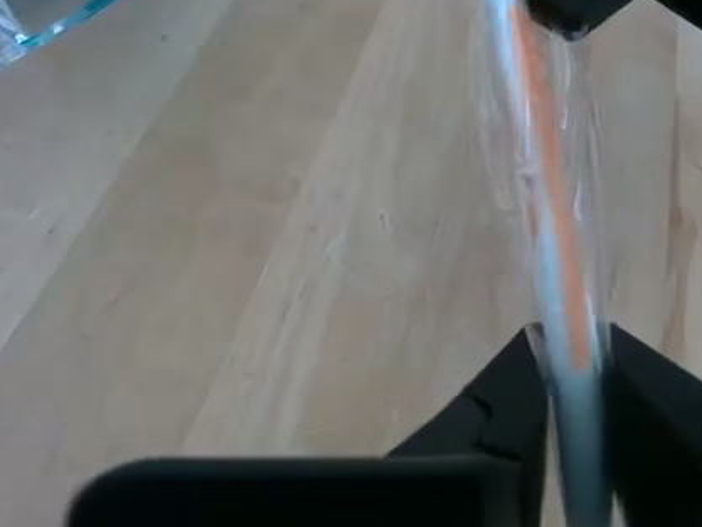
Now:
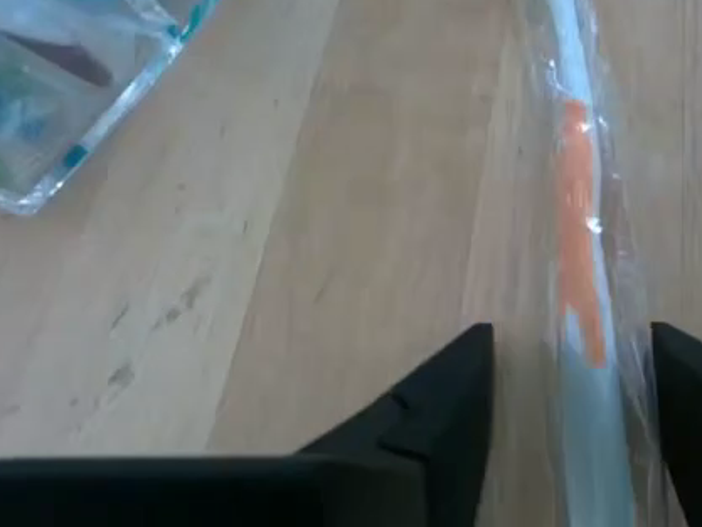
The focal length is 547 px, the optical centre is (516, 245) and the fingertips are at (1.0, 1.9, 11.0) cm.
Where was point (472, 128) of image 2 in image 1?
[277, 203]
